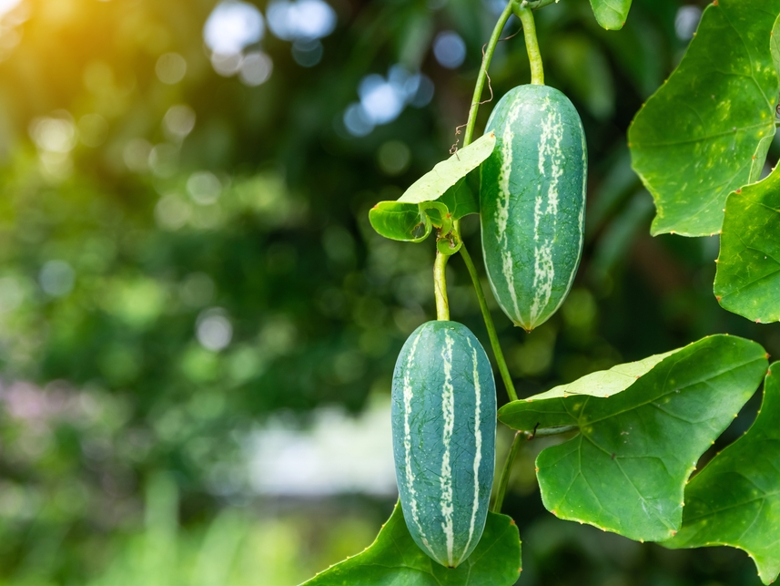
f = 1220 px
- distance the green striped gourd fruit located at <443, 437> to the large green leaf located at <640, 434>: 2.0 inches.
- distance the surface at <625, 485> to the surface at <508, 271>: 2.3 inches.
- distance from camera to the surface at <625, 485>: 11.2 inches.
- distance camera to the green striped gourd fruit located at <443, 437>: 10.5 inches.
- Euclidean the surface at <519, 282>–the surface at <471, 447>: 1.5 inches.
